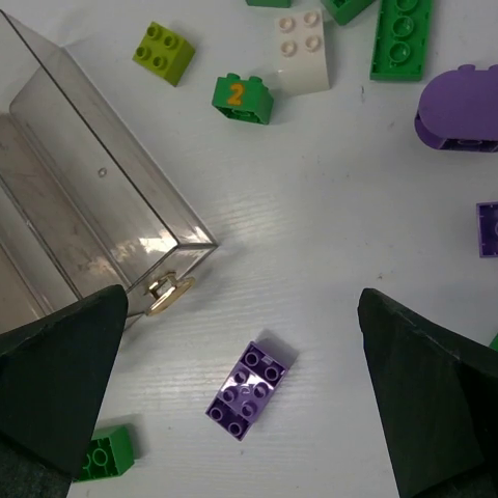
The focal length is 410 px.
Input: If you nudge a selection box from the long green brick at (402,39) to the purple brick at (249,389) on this image using arrow keys, do you press left or right?
Output: left
Input: Which of the purple brick at (249,389) or the long green brick at (402,39) has the larger y coordinate if y increases upward in the image?
Output: the long green brick
Input: If I rotate the picture 270 degrees clockwise, is the gripper below or above the long green brick at (402,39)?
Output: below
